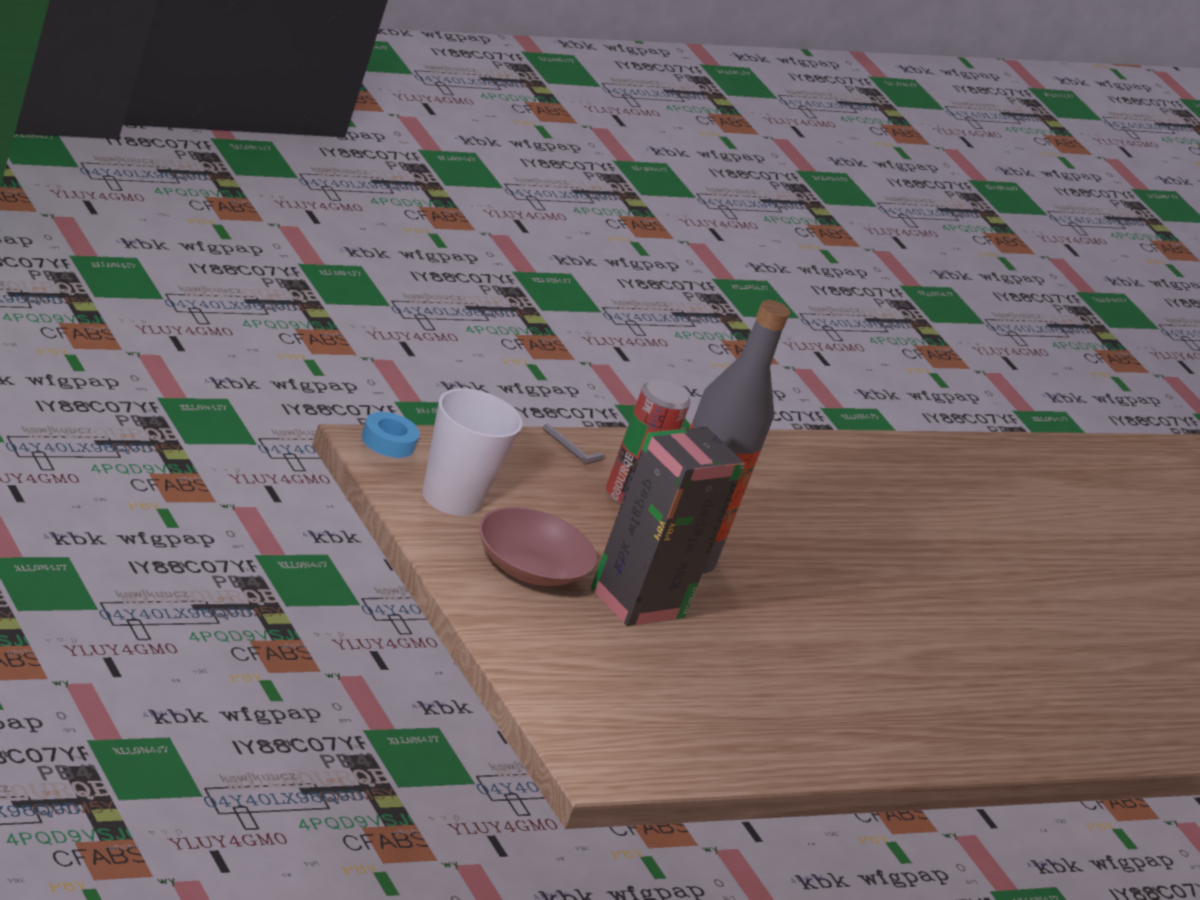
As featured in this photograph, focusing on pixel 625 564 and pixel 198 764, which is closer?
pixel 625 564

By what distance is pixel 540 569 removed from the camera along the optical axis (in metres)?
3.784

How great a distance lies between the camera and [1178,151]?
760.8 centimetres

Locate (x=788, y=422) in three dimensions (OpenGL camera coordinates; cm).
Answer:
(30.6, 4.5, -610.9)

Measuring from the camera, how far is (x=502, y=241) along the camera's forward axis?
6341mm

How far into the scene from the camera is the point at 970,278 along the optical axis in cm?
679.0

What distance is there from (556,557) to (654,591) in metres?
0.124

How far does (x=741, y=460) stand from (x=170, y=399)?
6.624 feet

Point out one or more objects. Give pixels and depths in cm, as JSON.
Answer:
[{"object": "cup", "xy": [468, 449], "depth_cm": 377.9}]

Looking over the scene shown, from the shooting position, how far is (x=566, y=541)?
12.531ft

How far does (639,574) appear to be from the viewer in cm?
372.8

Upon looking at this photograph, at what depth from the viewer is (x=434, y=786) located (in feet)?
16.227

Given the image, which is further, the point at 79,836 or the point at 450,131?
the point at 450,131

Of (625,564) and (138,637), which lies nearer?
(625,564)

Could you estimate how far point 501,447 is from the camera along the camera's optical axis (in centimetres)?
378.7

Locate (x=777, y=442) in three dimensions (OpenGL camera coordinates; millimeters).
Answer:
(197, 8, -4174)

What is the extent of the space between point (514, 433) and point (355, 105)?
9.522 feet

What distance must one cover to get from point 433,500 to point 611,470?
22.4 cm
